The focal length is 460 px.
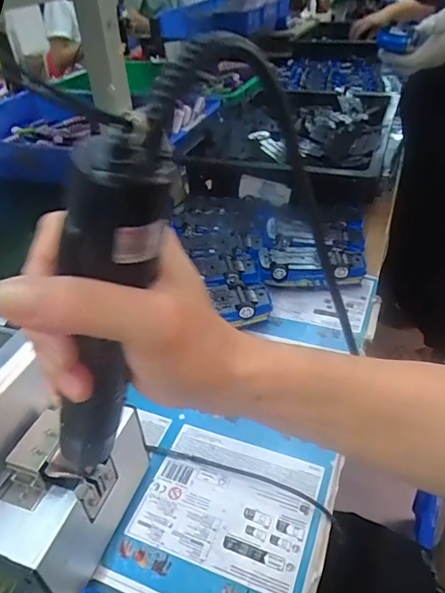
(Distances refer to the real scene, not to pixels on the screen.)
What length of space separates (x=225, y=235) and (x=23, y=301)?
49.0 centimetres

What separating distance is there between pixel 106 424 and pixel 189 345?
11.2 cm

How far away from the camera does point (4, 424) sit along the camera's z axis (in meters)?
0.31

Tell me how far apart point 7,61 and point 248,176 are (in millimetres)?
1021

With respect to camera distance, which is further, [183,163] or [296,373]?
[183,163]

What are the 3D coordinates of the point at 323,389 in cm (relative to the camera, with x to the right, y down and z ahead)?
(5.5, 5.0, 24.9)

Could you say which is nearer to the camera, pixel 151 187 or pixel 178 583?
pixel 151 187

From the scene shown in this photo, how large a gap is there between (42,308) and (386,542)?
53.0cm

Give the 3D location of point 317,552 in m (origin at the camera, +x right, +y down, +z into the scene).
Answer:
(0.069, 0.186, 0.335)

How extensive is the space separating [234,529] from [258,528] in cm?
1.9

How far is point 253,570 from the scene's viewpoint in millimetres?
332

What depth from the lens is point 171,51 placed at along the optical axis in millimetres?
2142

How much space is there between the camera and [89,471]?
320 millimetres

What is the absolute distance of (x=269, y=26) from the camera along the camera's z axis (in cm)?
209.0

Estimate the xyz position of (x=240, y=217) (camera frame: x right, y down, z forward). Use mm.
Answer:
(27, -117, 682)

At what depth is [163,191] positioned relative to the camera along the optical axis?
0.569 ft

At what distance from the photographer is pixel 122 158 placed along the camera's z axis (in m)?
0.16

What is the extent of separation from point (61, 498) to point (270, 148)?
60.3cm

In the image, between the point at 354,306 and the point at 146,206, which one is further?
the point at 354,306

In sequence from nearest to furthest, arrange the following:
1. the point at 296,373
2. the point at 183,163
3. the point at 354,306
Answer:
1. the point at 296,373
2. the point at 354,306
3. the point at 183,163

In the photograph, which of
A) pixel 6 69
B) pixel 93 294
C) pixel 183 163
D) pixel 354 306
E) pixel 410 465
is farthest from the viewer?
pixel 6 69

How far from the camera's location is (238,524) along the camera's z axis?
358 millimetres

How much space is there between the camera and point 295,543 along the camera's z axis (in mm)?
345
